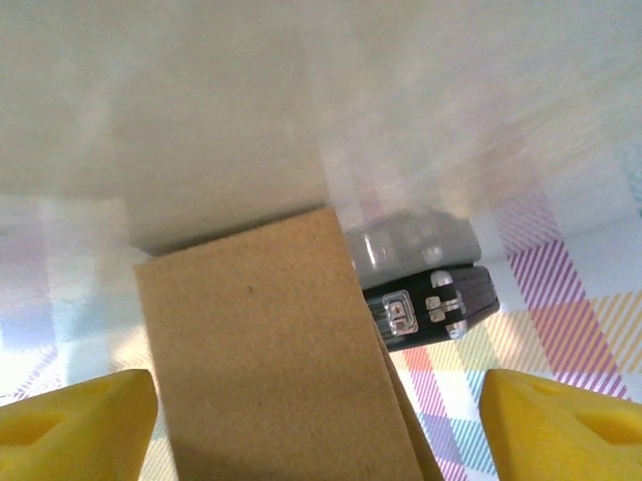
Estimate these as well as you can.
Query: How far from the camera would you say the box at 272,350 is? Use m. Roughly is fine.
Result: Around 0.07m
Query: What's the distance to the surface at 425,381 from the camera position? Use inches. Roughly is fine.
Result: Around 31in
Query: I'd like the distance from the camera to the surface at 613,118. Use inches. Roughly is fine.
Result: Around 3in
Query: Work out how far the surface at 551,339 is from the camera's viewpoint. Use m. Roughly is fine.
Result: Around 0.51m
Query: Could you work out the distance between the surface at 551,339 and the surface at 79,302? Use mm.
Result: Around 566mm
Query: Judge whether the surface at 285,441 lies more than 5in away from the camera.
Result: Nope
